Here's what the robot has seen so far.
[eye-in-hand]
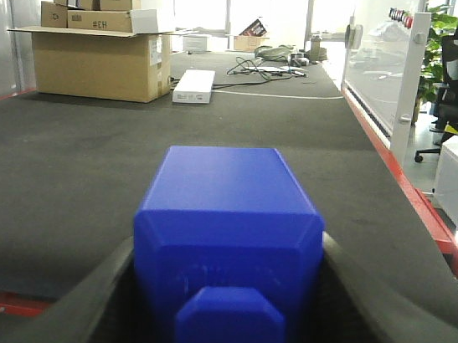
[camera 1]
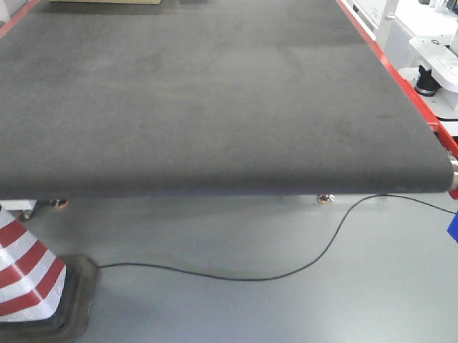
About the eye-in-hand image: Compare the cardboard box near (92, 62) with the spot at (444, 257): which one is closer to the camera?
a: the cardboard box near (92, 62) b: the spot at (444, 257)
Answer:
b: the spot at (444, 257)
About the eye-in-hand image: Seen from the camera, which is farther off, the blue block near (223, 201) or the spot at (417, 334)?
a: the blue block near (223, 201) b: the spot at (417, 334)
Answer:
a: the blue block near (223, 201)
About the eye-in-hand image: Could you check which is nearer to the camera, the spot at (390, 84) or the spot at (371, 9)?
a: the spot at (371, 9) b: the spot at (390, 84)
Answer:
b: the spot at (390, 84)
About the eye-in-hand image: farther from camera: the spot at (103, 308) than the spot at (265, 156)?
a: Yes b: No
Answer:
b: No
